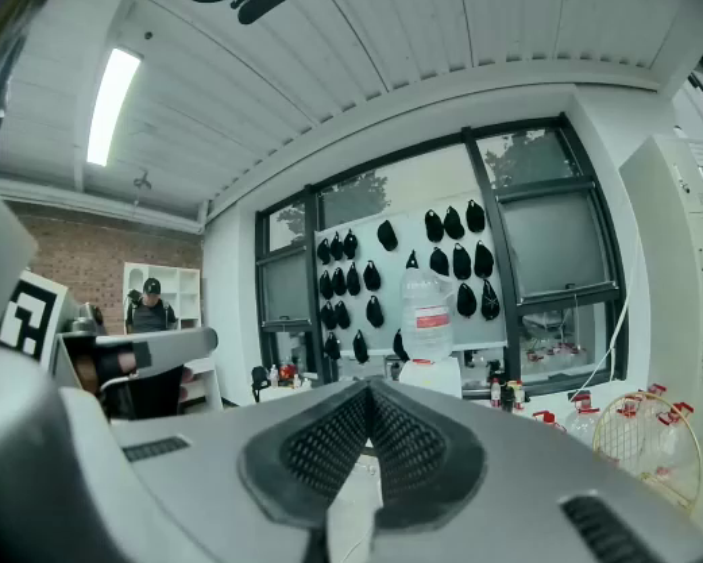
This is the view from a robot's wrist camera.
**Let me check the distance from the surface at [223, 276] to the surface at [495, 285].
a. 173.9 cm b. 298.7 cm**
b.

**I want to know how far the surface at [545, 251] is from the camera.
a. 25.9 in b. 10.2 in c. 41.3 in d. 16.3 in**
c.

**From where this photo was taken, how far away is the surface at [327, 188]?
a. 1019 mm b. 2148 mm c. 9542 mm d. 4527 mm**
b.

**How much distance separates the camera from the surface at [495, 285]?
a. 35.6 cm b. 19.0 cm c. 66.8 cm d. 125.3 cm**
d.

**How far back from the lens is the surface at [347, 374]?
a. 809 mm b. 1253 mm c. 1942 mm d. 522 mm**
c.

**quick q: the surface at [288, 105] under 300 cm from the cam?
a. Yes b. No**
a.

